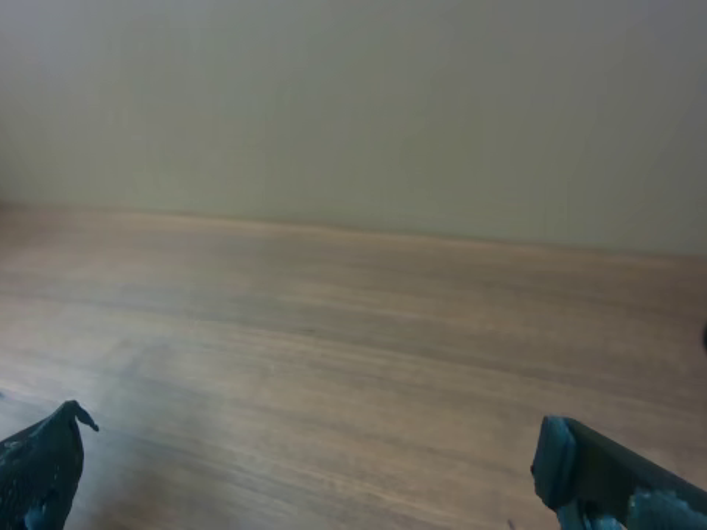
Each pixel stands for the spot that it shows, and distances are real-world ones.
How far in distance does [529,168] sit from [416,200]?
0.138 m

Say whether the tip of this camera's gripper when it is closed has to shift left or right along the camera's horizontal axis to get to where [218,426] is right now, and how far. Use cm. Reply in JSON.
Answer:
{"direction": "left", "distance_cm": 10.2}

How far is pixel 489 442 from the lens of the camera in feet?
1.178

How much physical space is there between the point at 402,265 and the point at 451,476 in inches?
11.14

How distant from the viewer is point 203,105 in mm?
637

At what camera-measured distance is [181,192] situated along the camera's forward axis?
2.371 ft

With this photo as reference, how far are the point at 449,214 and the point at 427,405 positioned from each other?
293 mm

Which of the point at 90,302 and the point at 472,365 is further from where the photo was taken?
the point at 90,302

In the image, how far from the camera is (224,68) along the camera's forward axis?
60.2cm

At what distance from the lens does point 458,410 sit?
38.6cm

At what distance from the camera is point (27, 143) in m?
0.767

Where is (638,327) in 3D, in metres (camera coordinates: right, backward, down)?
(0.263, -0.461, 0.058)

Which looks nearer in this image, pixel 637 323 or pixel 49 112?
pixel 637 323

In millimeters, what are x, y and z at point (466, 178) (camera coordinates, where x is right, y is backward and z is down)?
(135, -588, -104)

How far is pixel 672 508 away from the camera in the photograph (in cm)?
6.6

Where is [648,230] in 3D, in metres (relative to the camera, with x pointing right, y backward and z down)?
(0.329, -0.558, -0.039)

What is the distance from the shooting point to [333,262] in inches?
23.27

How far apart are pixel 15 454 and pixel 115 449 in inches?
13.48

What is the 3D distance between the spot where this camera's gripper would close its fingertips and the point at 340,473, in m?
0.271

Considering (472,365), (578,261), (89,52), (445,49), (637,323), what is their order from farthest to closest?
(89,52) → (578,261) → (445,49) → (637,323) → (472,365)

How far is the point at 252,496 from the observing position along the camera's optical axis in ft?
1.070

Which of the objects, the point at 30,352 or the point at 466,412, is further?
the point at 30,352

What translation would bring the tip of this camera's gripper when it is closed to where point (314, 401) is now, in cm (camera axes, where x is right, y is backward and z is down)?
(-2.6, -30.4, 8.0)

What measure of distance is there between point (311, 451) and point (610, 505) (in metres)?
0.306

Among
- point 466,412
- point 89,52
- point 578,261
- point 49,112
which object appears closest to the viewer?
point 466,412

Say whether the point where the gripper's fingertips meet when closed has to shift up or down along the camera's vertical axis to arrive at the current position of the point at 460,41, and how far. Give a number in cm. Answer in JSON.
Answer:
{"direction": "up", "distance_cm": 27.1}

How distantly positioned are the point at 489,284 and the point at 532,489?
9.65 inches
